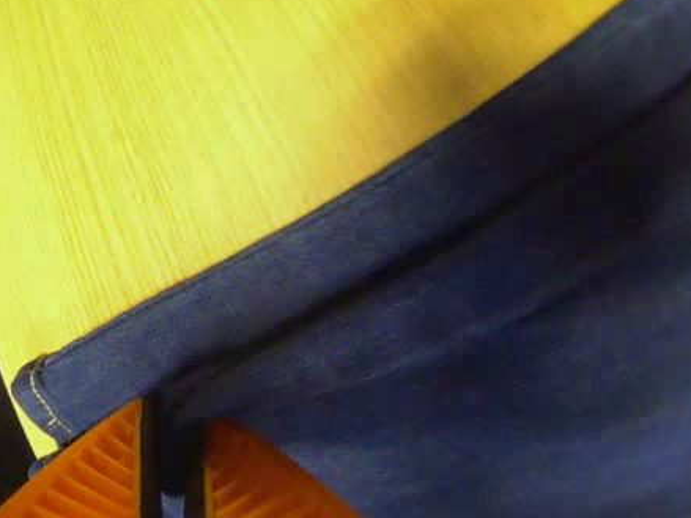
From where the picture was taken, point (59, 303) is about 13.1 cm away.
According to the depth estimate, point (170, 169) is 12.3 cm from the camera.
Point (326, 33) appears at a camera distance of 11.4 cm.
